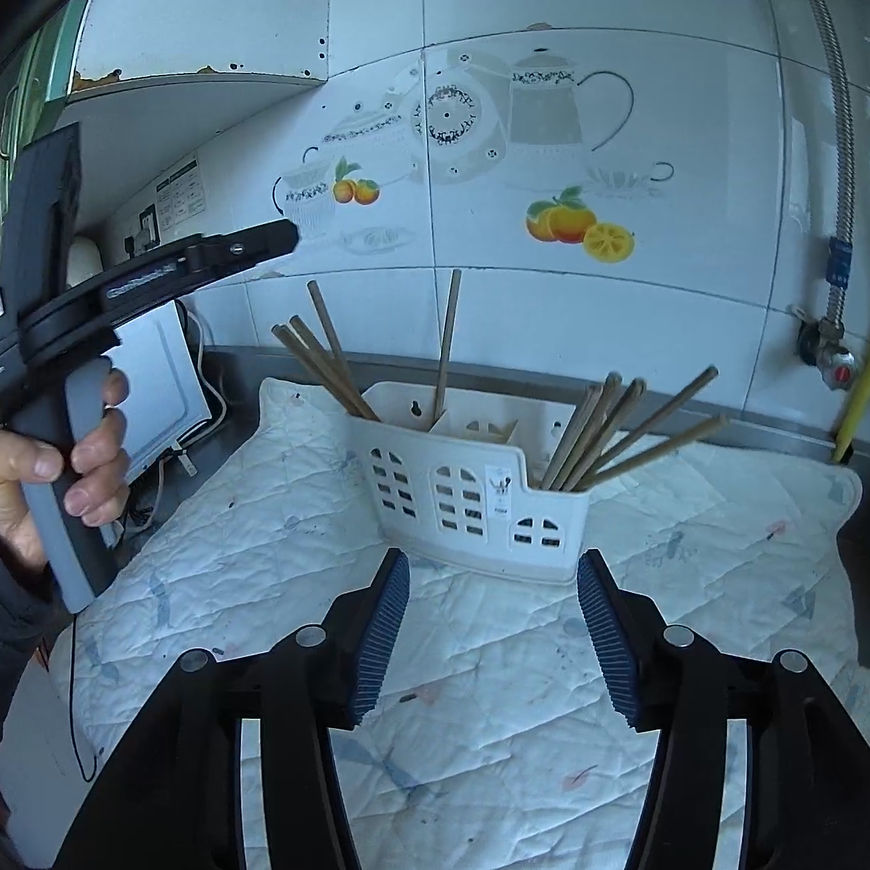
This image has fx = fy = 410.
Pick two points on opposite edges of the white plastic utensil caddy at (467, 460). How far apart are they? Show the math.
Actual size ≈ 15.4 cm
Edges: (453, 564), (478, 391)
Apparent size = √((478 - 453)² + (564 - 391)²) = 175 px
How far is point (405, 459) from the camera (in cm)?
30.9
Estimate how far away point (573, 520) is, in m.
0.299
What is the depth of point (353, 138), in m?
0.330
